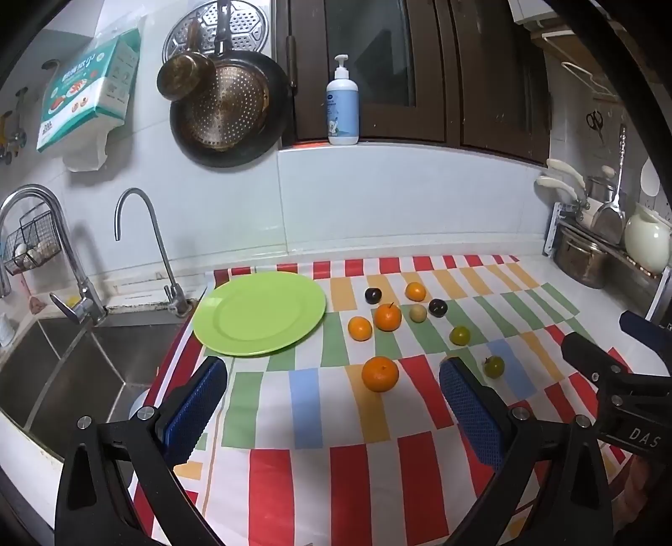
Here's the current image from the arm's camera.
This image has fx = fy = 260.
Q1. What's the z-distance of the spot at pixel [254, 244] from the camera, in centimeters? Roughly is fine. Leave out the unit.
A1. 50

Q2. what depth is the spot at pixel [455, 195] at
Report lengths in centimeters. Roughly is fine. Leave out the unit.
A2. 49

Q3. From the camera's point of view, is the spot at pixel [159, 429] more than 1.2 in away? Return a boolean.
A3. true

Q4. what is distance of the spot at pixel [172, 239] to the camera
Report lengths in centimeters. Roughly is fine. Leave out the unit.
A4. 46

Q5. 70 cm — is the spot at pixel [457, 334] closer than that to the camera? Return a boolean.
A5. true

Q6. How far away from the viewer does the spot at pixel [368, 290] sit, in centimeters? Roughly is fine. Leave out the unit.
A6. 42

